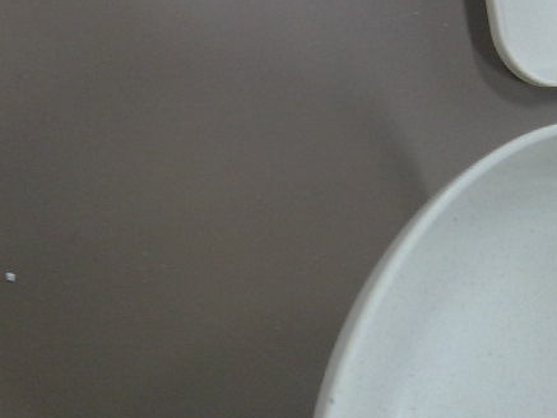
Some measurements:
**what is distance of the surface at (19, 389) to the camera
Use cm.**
Approximately 23.5 cm

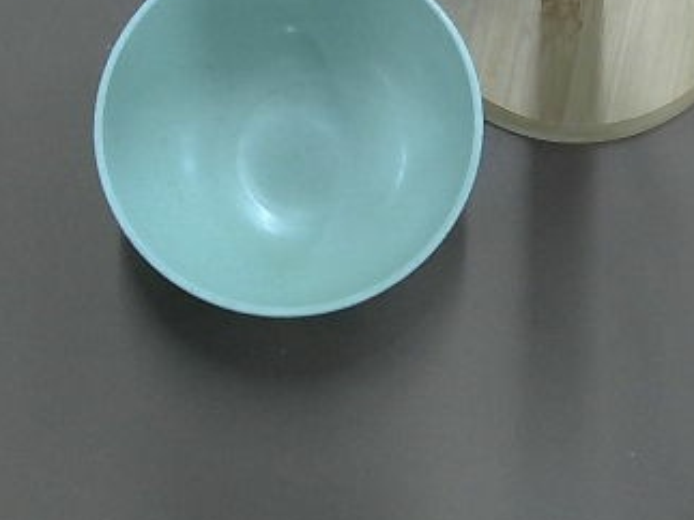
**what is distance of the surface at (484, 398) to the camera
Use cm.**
Approximately 38.2 cm

